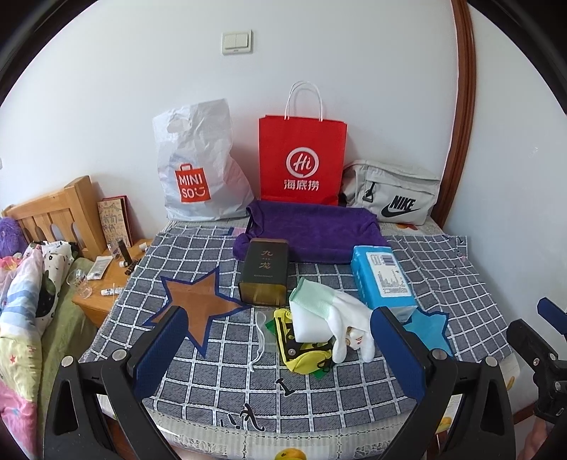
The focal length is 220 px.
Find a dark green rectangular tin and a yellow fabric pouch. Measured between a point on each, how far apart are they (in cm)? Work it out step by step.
Dark green rectangular tin: at (264, 272), depth ≈ 36.0 cm
Yellow fabric pouch: at (305, 357), depth ≈ 26.8 cm
Difference across the image ≈ 12.3 cm
Depth difference = 36.0 - 26.8 = 9.2 cm
Total distance = √(difference across the image² + depth difference²) = √(12.3² + 9.2²) = 15.4 cm
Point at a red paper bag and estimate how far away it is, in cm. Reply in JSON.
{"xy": [301, 159], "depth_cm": 54.5}
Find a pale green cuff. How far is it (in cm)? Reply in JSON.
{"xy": [312, 296], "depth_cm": 31.1}
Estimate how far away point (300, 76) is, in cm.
49.7
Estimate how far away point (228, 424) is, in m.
0.21
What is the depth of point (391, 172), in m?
0.56
